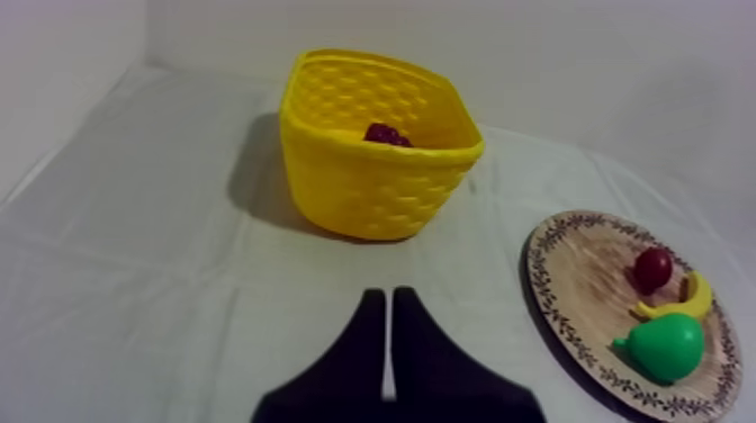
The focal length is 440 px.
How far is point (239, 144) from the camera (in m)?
0.506
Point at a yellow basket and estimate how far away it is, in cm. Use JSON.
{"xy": [360, 191], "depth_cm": 37.5}
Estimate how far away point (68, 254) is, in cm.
31.7
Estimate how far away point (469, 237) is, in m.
0.467
